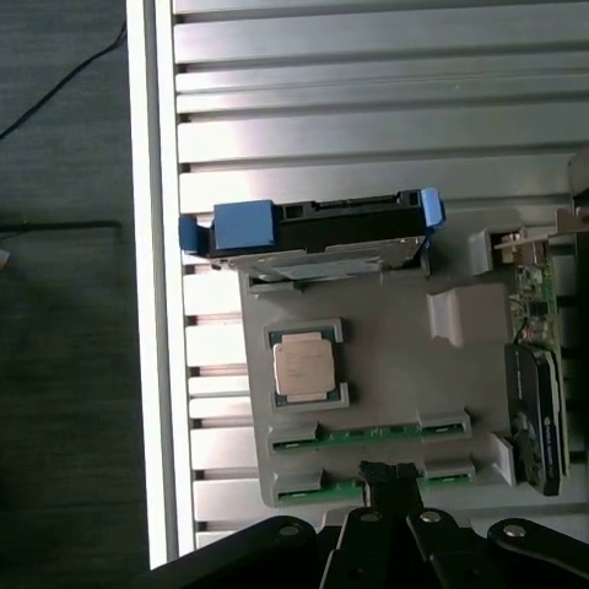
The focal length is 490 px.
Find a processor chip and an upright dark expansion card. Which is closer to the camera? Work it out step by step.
Processor chip: at (306, 366), depth ≈ 35.2 cm
Upright dark expansion card: at (540, 416), depth ≈ 29.0 cm
Comparison: 29.0 < 35.2
Answer: upright dark expansion card
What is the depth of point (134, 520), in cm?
120.1
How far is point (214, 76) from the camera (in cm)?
38.0
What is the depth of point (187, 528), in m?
0.37
